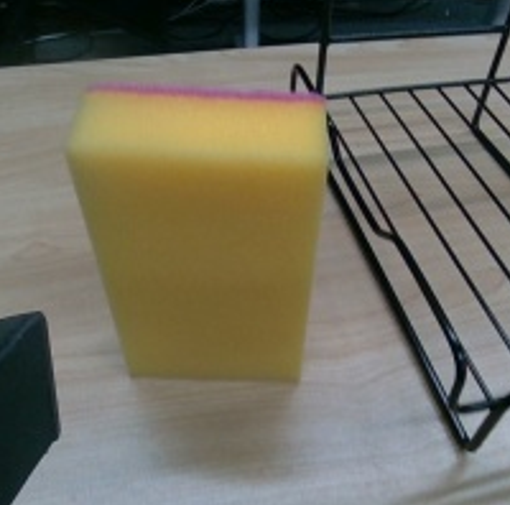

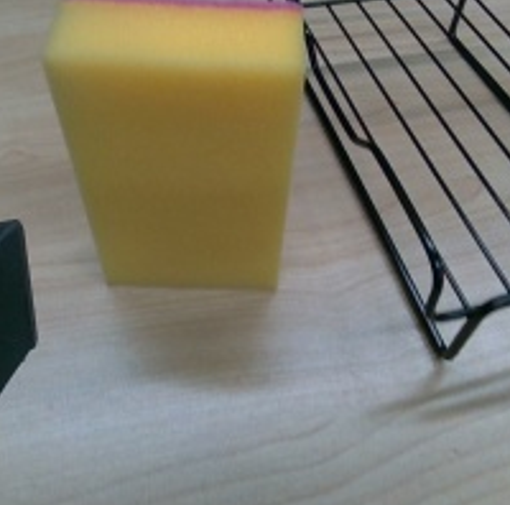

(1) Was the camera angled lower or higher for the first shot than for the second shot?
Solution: Higher.
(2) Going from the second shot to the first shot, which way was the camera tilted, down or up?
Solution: Up.
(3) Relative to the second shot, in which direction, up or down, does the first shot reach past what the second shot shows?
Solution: Up.
